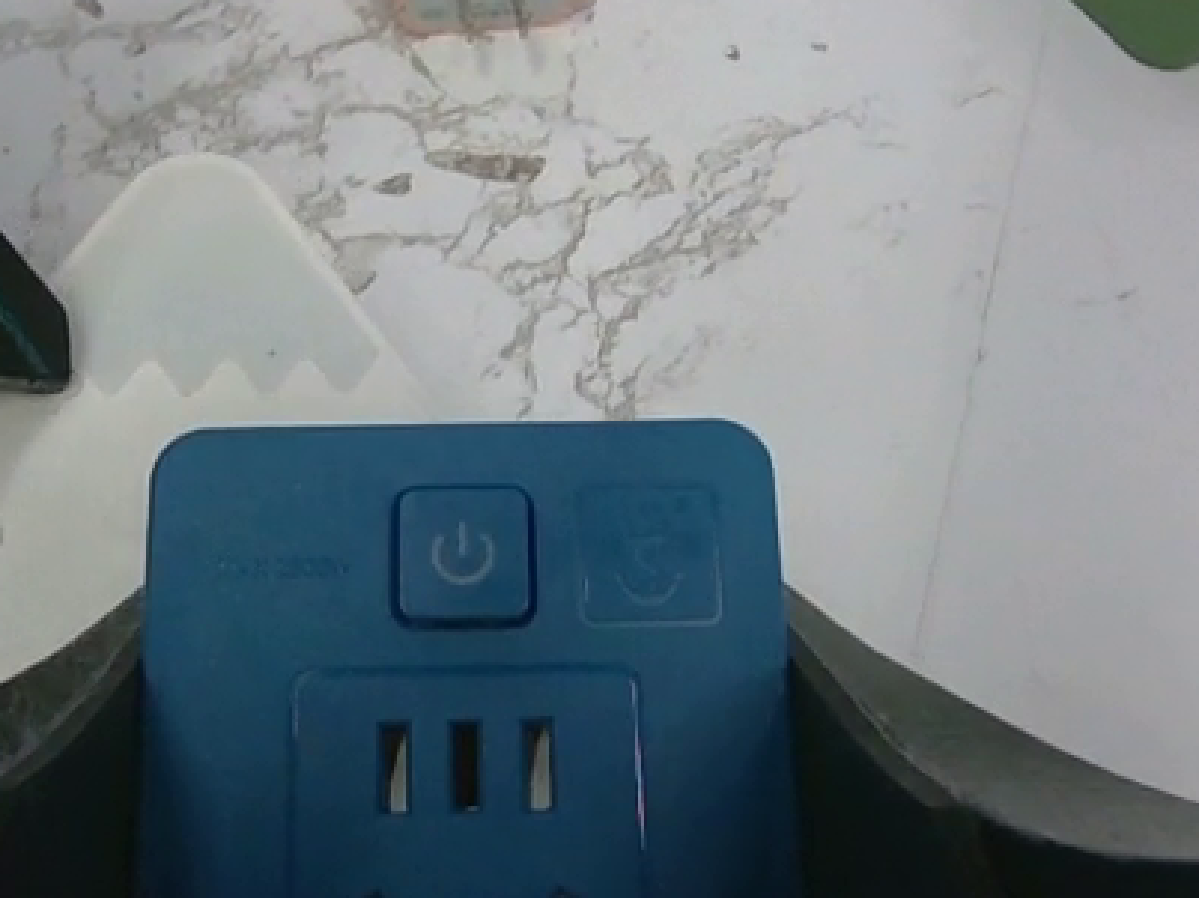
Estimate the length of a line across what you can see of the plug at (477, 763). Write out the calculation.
Real span ~ 5.9 cm
Endpoints: (145, 769), (792, 758)
Span in pixels = sqrt((792 - 145)**2 + (769 - 758)**2) = 647 px
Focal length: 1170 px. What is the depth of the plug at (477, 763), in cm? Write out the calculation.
Depth = focal length * real span / span in pixels = 1170 * 5.9 / 647 = 10.7 cm
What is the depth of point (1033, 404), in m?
0.239
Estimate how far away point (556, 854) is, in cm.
10.2
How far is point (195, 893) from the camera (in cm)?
10.1
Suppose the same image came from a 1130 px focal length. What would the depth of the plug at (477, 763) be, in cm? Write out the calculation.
Depth = focal length * real span / span in pixels = 1130 * 5.9 / 647 = 10.3 cm
